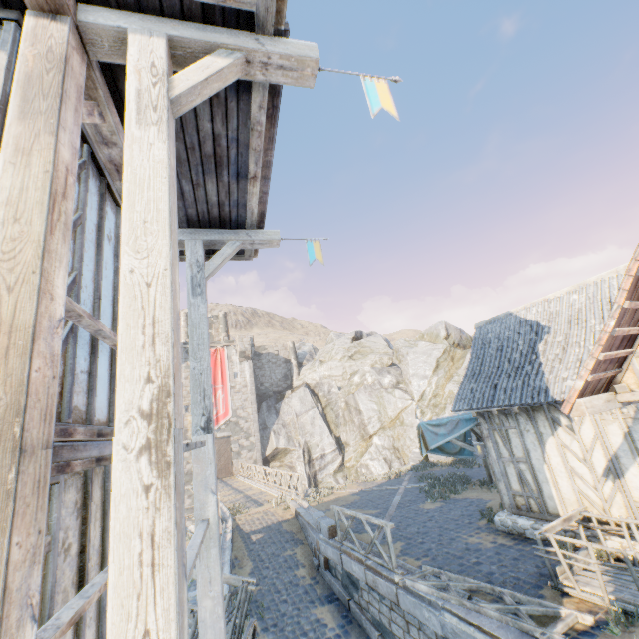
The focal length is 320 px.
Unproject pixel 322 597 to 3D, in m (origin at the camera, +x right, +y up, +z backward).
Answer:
(0.11, -8.52, -9.79)

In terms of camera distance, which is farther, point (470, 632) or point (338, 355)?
point (338, 355)

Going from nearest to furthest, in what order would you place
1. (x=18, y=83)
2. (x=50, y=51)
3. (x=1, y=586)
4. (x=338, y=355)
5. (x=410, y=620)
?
1. (x=1, y=586)
2. (x=18, y=83)
3. (x=50, y=51)
4. (x=410, y=620)
5. (x=338, y=355)

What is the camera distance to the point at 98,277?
10.7ft

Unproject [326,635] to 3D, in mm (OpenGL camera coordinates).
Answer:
(197, -8299, -8391)

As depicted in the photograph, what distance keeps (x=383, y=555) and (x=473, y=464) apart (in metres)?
13.0

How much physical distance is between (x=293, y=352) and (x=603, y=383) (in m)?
38.5

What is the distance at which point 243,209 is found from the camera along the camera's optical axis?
15.5ft

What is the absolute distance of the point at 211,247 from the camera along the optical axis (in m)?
5.11

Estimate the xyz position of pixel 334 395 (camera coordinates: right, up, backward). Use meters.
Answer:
(1.88, -9.26, -38.75)

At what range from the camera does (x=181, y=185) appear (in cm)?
409

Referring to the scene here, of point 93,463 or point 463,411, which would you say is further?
point 463,411

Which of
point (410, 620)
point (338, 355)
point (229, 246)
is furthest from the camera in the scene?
point (338, 355)

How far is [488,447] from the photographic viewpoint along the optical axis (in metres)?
10.0

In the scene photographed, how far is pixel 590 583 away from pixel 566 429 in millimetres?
3155

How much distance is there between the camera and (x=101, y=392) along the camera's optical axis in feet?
10.5

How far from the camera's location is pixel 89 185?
10.8 ft

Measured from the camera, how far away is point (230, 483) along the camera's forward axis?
90.3 ft

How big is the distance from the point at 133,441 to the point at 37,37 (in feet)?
8.79

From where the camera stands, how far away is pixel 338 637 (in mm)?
8297

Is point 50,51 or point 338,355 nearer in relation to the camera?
point 50,51

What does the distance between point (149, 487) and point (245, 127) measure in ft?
11.5

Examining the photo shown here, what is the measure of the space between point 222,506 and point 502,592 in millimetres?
16229
